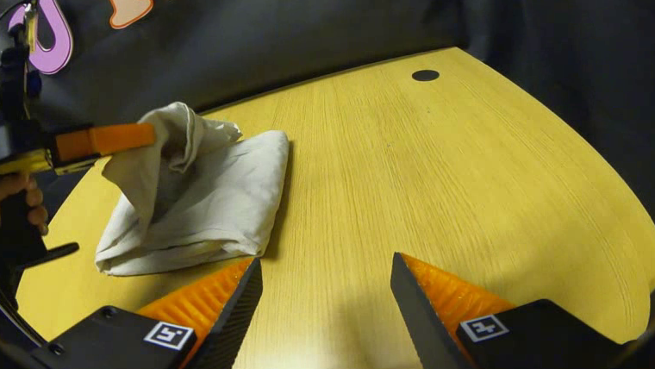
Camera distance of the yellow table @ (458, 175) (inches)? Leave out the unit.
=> 13.1
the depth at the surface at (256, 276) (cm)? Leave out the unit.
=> 14.4
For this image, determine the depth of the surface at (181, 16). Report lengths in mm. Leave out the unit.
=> 554
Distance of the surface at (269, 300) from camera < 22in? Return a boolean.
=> True
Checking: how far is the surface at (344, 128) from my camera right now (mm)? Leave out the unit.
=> 508
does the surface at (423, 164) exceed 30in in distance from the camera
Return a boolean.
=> False
